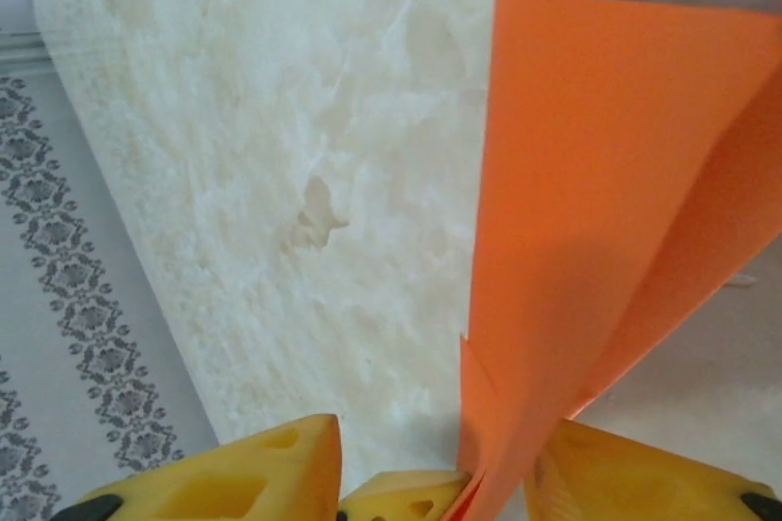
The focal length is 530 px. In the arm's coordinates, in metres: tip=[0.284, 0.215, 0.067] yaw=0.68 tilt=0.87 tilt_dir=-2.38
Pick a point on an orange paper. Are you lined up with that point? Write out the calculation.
Orange paper: pixel (639, 115)
Spot straight below the gripper: (594, 326)
Offset right in the picture: about 0.000 m
Offset up in the picture: about 0.049 m
Picture right, in the arm's axes = (cos(yaw), sin(yaw)) = (cos(0.68), sin(0.68)) = (0.778, 0.629)
Picture up, in the arm's axes = (-sin(yaw), cos(yaw)) = (-0.629, 0.778)
Move = offset right * picture right + offset up * picture up = 0.000 * (0.778, 0.629) + 0.049 * (-0.629, 0.778) = (-0.031, 0.038) m
Goal = tip + move = (0.284, 0.215) + (-0.031, 0.038) = (0.253, 0.253) m
Length of the move = sqrt((-0.031)^2 + 0.038^2) = 0.049 m
Lined up (within 0.02 m)? 0.049 >= 0.02, so no
